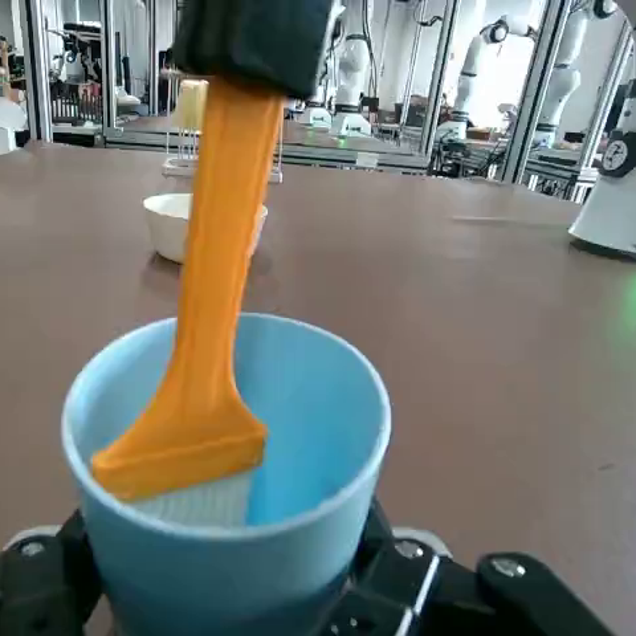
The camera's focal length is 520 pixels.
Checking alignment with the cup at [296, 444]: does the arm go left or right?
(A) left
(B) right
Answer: B
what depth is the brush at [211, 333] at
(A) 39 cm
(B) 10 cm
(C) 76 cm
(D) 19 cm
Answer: B
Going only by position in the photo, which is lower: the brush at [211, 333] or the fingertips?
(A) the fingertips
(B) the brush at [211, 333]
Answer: A
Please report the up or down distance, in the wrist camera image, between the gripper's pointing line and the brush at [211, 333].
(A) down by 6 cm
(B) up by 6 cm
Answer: B
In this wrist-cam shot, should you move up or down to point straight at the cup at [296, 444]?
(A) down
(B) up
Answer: B
